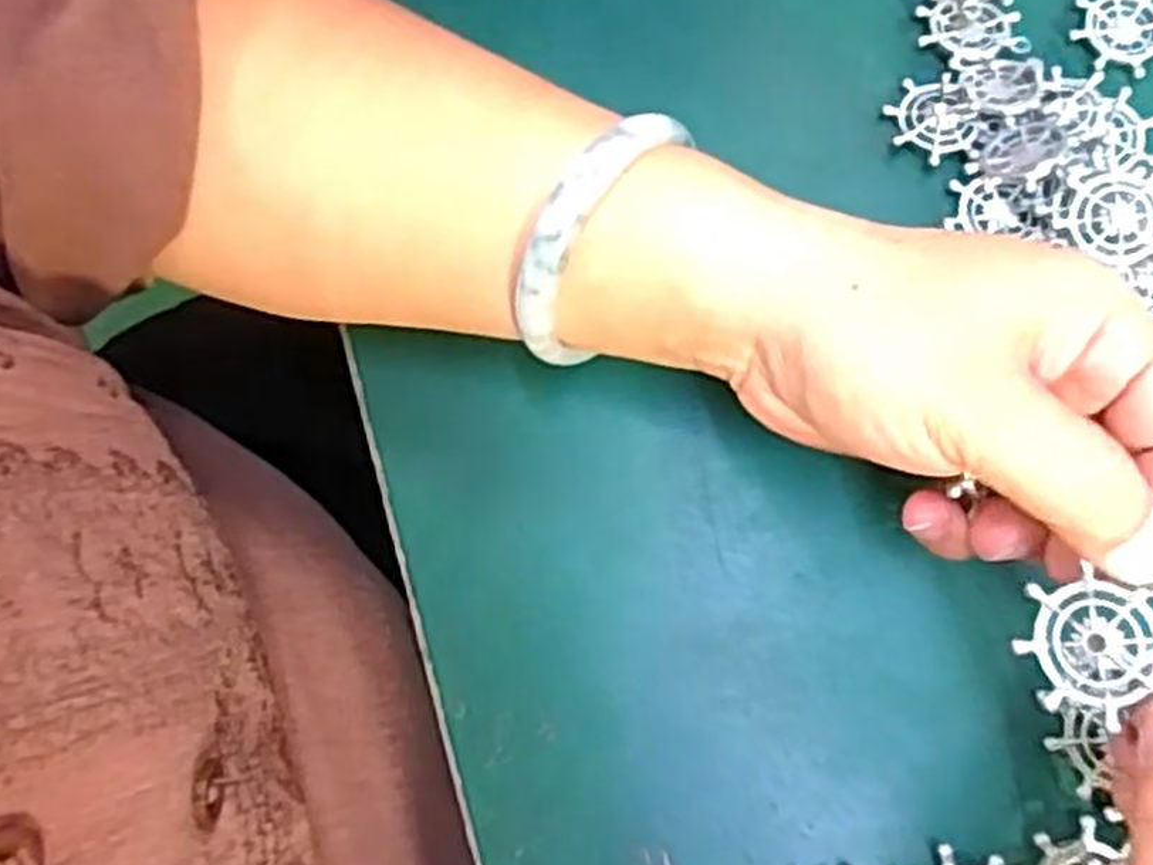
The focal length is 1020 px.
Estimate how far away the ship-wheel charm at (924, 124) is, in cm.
31.4
